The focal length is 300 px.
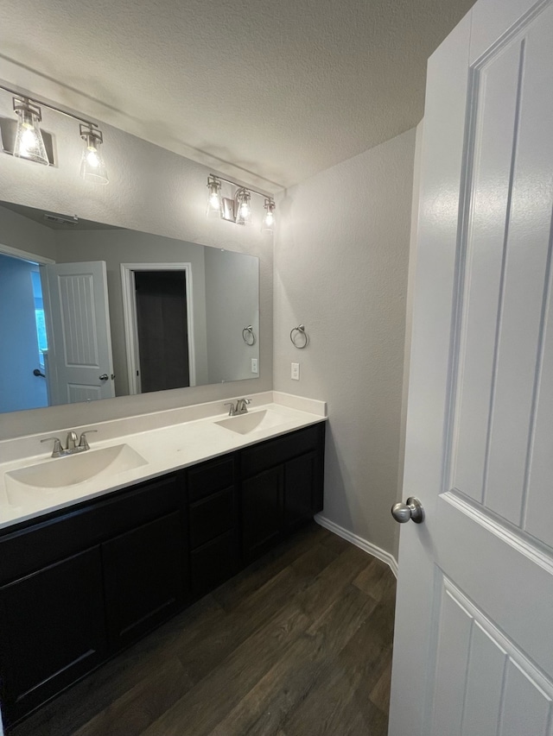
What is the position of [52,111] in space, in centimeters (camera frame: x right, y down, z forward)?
(-100, -114, 135)

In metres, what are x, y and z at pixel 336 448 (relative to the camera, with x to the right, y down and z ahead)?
(0.41, 0.54, 2.05)

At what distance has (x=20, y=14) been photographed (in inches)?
39.3

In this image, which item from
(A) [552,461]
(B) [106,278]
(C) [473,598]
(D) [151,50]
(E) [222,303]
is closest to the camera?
(A) [552,461]

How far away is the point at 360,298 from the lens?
1823 millimetres

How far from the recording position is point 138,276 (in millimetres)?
1693

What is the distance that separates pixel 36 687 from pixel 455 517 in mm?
1507

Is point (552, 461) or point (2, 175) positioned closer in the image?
point (552, 461)

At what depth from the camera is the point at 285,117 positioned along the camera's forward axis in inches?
57.9

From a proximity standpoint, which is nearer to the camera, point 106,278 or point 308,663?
point 308,663

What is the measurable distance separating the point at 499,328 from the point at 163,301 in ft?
5.50

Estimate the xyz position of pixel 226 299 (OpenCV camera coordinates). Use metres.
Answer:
(-0.34, -0.47, 2.10)

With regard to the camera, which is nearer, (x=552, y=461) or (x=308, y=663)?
(x=552, y=461)

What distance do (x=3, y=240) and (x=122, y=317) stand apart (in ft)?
1.80

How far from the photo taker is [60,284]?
1431 mm

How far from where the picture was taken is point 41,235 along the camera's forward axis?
1.38 metres

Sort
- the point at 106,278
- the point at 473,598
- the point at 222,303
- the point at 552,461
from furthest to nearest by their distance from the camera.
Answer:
the point at 222,303 > the point at 106,278 > the point at 473,598 > the point at 552,461

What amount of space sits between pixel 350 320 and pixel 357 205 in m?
0.67

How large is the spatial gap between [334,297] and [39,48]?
167cm

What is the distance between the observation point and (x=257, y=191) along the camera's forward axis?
7.00 ft

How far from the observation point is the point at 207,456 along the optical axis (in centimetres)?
143

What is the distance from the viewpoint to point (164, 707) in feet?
3.73

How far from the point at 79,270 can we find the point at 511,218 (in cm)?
169
